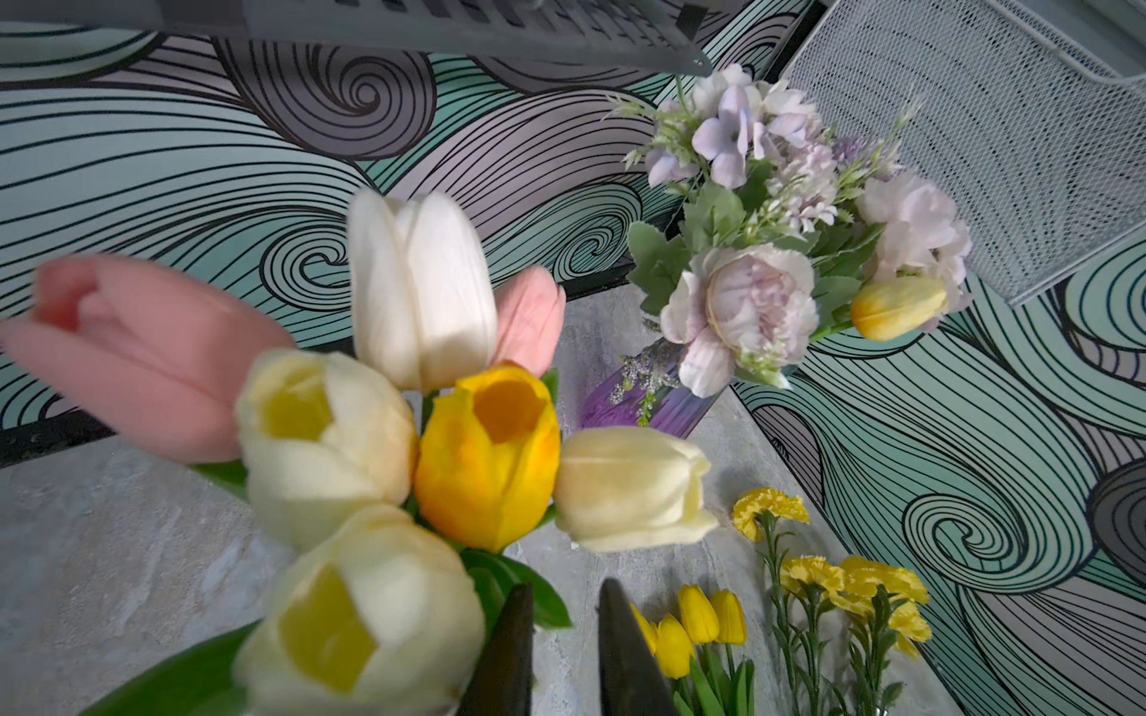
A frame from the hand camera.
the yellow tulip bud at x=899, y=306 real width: 31 millimeters
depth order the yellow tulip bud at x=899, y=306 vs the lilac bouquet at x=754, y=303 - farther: the yellow tulip bud
